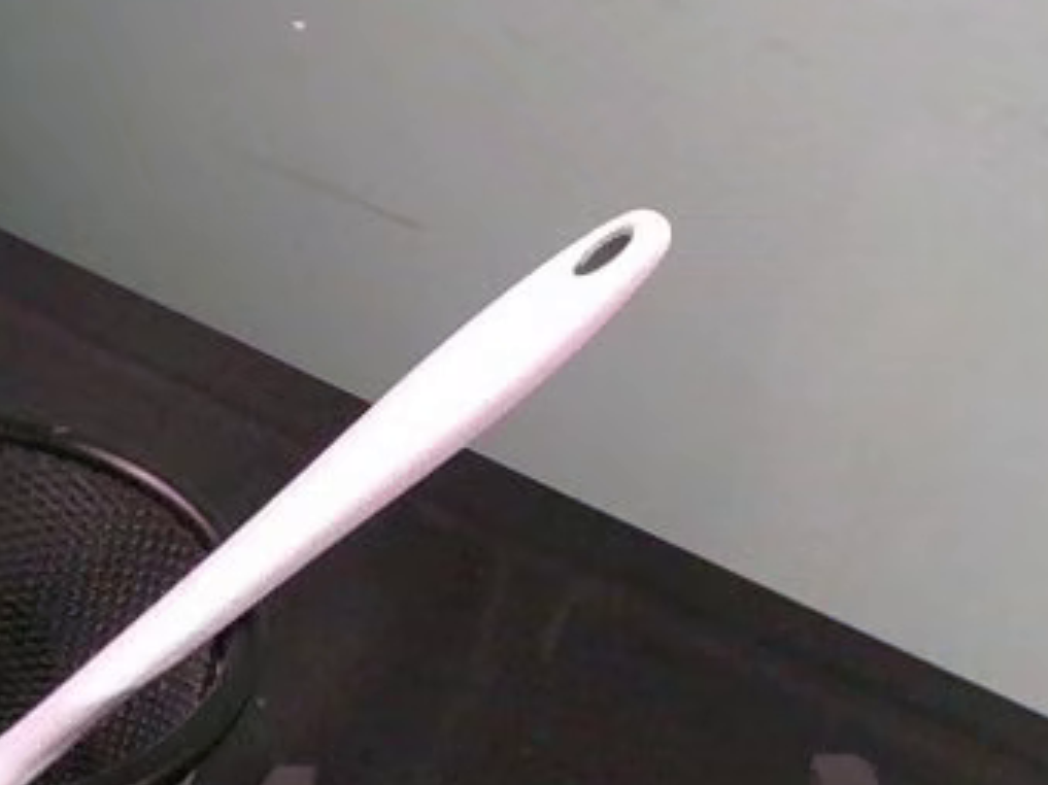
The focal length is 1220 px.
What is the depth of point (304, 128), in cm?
75.7
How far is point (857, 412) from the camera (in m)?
0.714
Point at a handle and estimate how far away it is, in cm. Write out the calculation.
Location: (505, 350)
Endpoints: (303, 475), (351, 531)
Size in the image = sqrt((351 - 303)^2 + (531 - 475)^2) = 74 px
Real size: about 1.0 cm
Distance from the camera = focal length * real size / size in the image = 1220 * 1.0 / 74 = 16.5 cm
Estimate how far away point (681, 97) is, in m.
0.681
